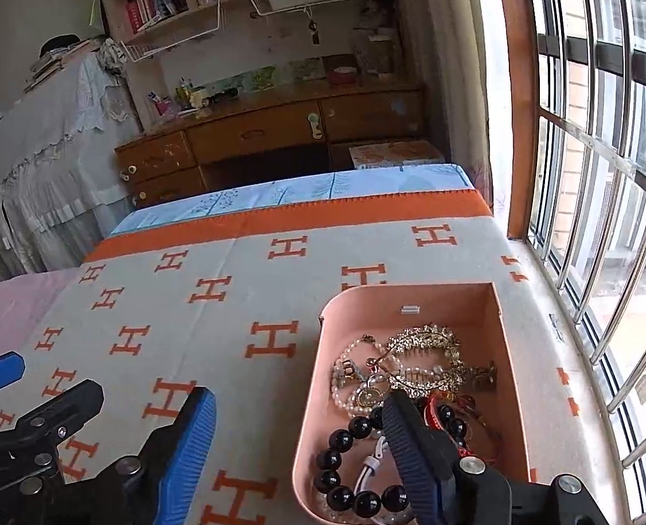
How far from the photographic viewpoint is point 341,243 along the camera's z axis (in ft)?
1.368

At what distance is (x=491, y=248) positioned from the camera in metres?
0.361

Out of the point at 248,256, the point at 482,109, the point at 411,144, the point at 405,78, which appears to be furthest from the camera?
the point at 405,78

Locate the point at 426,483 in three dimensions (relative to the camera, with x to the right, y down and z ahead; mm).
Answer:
(26, 51, 69)

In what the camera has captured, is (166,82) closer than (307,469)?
No

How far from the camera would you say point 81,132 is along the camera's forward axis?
3.851ft

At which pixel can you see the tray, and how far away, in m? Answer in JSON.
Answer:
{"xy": [306, 467], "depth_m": 0.176}

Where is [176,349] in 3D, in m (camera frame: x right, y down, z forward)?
(-0.144, 0.084, 0.318)

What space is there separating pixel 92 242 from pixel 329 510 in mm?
1640

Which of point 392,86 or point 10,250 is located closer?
point 392,86

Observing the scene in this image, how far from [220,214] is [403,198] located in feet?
0.942

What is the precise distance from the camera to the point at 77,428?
0.114 metres

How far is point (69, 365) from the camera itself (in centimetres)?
32.3

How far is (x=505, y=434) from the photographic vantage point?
0.586 feet

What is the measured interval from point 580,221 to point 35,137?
6.906 ft

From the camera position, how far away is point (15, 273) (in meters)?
1.512

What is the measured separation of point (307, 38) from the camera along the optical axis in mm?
1400

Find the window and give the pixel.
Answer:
(627, 146)

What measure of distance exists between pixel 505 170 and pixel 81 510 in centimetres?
83.2
